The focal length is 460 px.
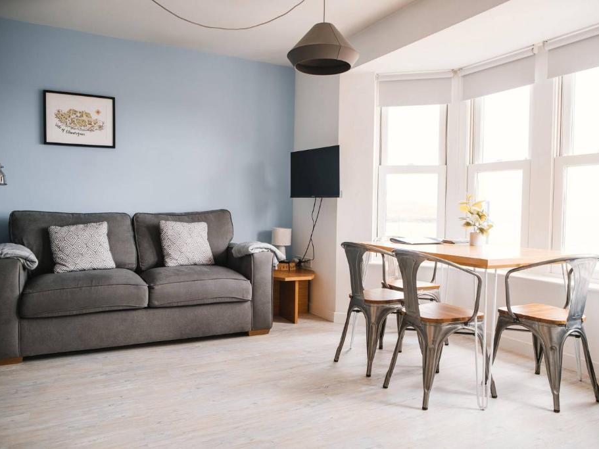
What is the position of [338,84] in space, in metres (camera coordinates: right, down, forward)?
(0.37, -1.30, 4.32)

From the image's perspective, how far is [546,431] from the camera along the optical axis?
7.19 feet

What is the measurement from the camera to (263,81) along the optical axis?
16.1 feet

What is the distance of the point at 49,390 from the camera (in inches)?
105

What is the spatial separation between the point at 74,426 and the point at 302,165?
302 centimetres

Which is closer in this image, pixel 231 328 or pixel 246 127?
pixel 231 328

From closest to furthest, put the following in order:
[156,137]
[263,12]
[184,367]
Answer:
[184,367] → [263,12] → [156,137]

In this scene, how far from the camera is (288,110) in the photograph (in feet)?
16.6

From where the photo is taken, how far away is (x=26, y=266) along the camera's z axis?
3.21m

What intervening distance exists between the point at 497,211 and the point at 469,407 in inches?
75.6

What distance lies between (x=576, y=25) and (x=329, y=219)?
2463 millimetres

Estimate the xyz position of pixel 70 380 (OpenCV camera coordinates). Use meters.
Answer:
(-1.37, 0.94, 2.83)

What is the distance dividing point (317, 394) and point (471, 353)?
4.56 ft

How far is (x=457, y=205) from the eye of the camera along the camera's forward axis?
4082mm

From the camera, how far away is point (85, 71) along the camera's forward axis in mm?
4178

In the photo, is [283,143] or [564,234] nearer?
[564,234]

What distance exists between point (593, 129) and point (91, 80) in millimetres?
4080

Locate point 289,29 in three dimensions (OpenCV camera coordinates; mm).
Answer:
(-83, -1665, 3965)

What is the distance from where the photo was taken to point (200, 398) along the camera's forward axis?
2572 mm

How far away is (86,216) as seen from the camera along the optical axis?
3974 millimetres

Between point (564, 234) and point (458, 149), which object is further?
point (458, 149)

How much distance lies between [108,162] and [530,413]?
150 inches

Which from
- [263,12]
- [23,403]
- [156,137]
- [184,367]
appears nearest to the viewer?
[23,403]
